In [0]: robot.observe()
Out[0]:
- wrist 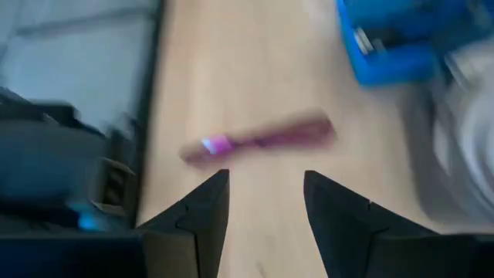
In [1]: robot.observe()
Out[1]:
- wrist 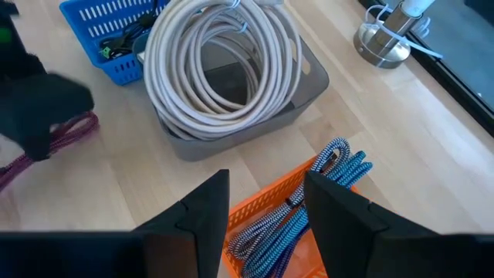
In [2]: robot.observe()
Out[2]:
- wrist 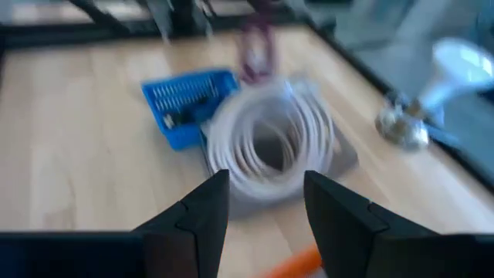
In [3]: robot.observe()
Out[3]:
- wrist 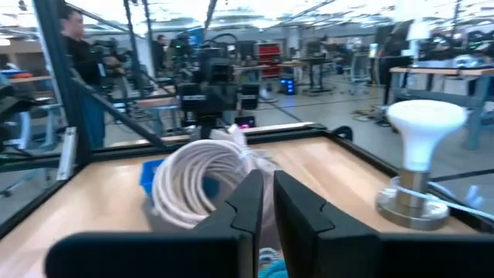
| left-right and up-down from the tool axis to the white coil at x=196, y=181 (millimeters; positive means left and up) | +80, -124 |
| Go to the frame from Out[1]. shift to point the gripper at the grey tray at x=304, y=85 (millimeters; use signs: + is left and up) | -71, +0 |
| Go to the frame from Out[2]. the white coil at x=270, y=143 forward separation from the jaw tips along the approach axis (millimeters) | 297 |
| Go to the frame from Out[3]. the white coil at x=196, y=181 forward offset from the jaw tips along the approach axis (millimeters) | 210 |
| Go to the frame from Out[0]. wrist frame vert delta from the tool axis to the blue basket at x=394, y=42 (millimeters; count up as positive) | +57 |
